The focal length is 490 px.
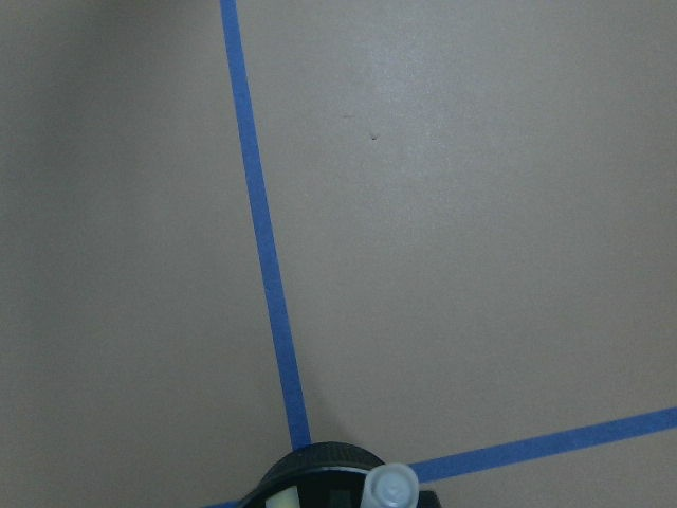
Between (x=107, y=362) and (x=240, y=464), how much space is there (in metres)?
0.087

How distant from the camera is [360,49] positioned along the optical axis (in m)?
0.307

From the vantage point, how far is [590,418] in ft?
0.833

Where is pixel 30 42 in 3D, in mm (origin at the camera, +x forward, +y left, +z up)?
(303, 192, 131)

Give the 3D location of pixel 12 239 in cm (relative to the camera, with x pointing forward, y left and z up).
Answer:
(27.1, 18.2, 0.7)

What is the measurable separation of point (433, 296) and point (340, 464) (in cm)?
10.9

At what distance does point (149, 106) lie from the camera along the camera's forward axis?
0.293 meters

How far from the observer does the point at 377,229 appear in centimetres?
27.7

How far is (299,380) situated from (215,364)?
0.045m

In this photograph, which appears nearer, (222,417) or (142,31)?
(222,417)

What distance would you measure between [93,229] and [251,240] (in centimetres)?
8.9

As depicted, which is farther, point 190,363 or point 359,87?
point 359,87

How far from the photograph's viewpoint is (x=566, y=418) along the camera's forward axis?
0.254 meters

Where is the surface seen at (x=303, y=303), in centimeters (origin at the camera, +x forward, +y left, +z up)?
(26.6, 1.9, -2.8)

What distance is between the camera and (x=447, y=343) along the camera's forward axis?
0.859ft

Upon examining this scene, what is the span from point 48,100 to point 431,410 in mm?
285

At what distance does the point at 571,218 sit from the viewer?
28.2cm

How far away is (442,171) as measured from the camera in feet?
0.941

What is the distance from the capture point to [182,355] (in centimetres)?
25.7

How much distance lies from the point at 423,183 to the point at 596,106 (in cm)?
12.2

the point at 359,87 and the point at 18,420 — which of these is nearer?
the point at 18,420
